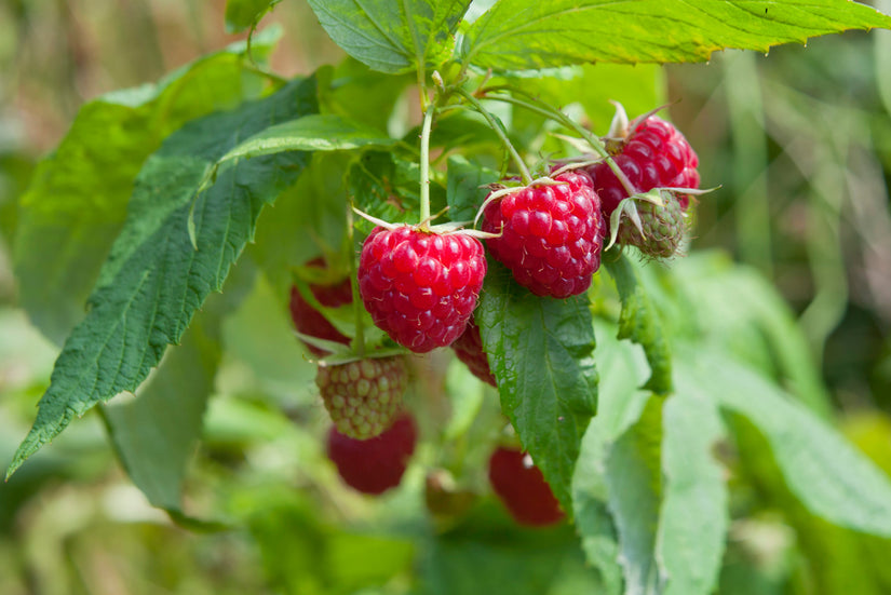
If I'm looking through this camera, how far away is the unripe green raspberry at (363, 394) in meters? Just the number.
0.203
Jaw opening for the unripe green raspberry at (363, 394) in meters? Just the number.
0.013
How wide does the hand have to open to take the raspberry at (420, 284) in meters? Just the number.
0.019
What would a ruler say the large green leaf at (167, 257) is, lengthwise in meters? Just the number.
0.082
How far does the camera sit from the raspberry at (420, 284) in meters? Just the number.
0.173
